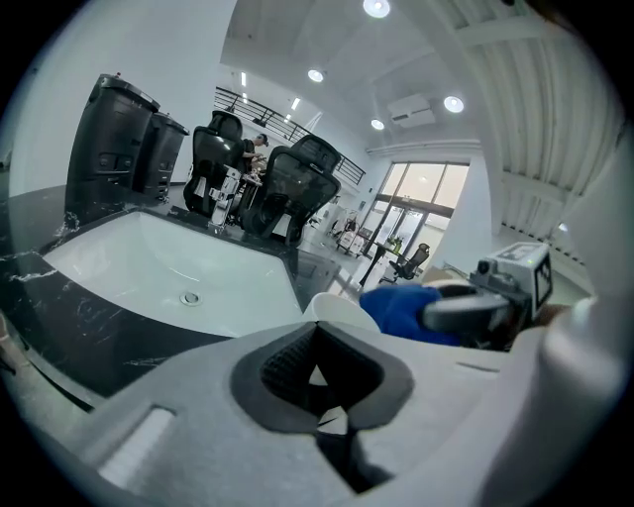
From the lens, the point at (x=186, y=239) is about 29.7 cm away.
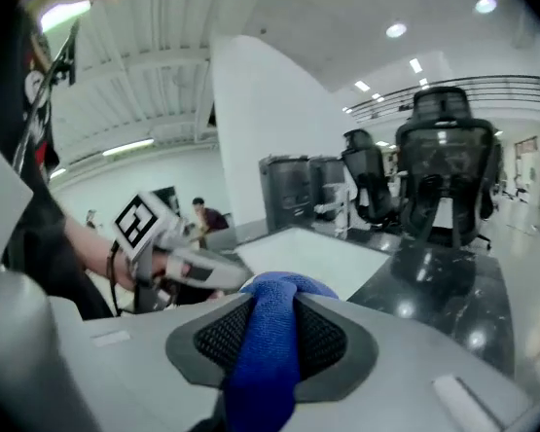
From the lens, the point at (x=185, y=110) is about 243.1 cm away.
